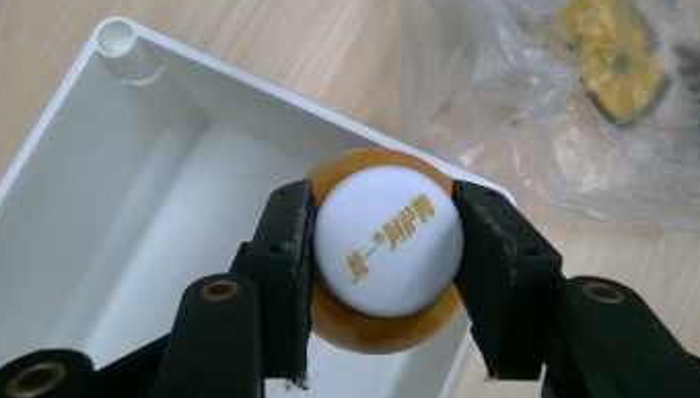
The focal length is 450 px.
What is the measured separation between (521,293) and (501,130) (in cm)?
16.9

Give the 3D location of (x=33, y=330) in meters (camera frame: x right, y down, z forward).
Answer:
(-0.162, 0.068, 0.227)

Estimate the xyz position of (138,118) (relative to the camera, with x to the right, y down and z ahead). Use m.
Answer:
(-0.111, -0.042, 0.233)

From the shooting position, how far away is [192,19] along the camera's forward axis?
27.6 centimetres

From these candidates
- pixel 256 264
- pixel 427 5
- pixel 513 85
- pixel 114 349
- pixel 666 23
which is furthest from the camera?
pixel 666 23

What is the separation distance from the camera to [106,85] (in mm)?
202

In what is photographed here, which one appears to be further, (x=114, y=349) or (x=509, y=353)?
(x=114, y=349)

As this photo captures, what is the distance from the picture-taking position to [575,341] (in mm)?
64

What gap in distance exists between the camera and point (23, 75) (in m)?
0.271

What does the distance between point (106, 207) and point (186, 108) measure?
0.226ft

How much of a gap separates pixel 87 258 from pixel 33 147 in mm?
84

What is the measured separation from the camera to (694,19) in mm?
265

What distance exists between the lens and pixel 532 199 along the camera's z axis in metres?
0.230

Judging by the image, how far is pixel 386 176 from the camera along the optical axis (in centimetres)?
9.4

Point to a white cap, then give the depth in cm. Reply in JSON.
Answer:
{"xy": [386, 242], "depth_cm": 9.1}

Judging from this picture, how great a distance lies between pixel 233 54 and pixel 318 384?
198mm

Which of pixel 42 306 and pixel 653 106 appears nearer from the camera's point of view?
pixel 42 306

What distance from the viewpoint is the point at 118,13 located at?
27.7 centimetres
